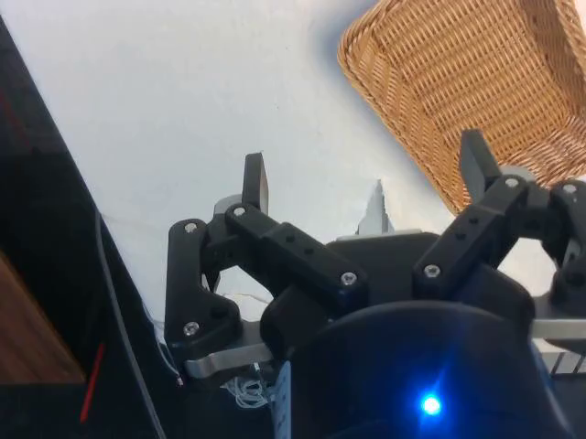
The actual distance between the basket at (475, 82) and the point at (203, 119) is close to 297 millimeters.
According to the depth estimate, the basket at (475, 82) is 580 millimeters from the camera.
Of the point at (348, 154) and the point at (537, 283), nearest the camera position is the point at (348, 154).
